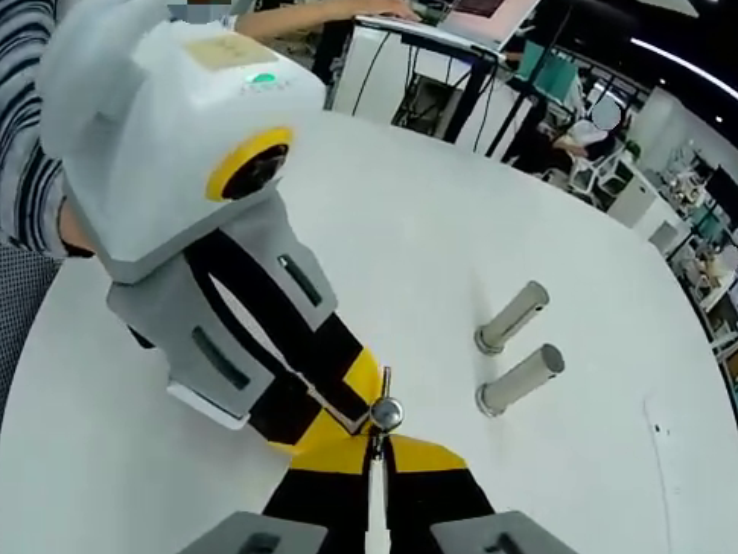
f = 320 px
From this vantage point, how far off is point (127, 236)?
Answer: 6.2 cm
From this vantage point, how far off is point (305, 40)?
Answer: 345.2 cm
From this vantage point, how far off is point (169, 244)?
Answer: 8.0 cm
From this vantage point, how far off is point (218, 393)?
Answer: 9.5 cm
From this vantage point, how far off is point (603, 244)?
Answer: 46.7 cm
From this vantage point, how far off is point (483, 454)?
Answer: 17.2 cm
